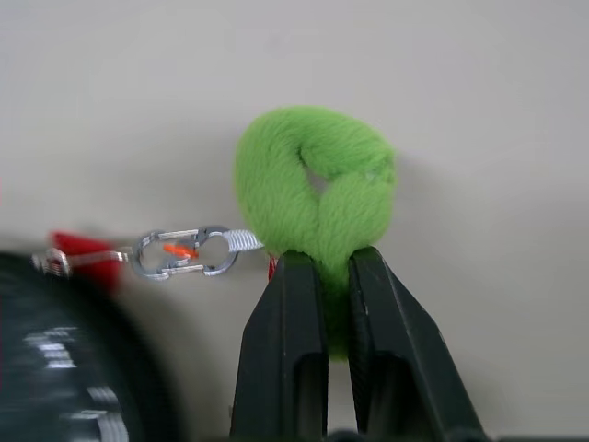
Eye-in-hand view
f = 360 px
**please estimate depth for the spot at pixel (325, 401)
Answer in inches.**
2.6

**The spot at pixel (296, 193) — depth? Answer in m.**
0.091

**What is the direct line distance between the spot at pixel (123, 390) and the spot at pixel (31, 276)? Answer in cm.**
5.1

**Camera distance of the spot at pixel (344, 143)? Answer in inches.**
3.6

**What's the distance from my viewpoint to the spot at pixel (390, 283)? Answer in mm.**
73

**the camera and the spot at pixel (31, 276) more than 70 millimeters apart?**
Yes.

